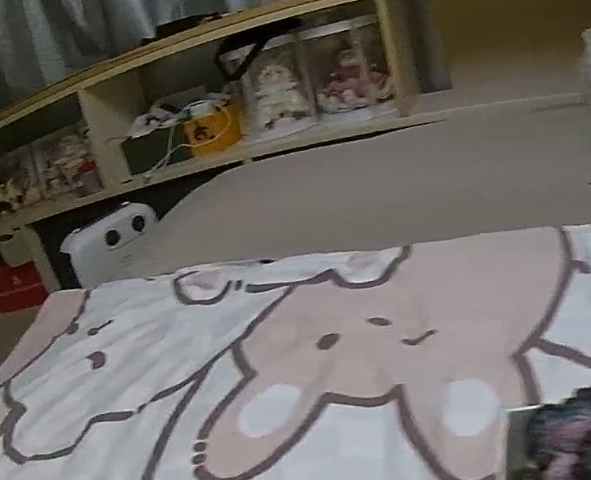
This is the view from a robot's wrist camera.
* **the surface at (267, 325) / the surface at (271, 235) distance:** 27 centimetres
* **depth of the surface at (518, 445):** 32 centimetres
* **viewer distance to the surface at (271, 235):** 86 centimetres
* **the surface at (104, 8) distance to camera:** 155 centimetres
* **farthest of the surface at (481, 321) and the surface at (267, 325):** The surface at (267, 325)
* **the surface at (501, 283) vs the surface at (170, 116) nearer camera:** The surface at (501, 283)
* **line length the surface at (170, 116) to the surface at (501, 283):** 108 centimetres
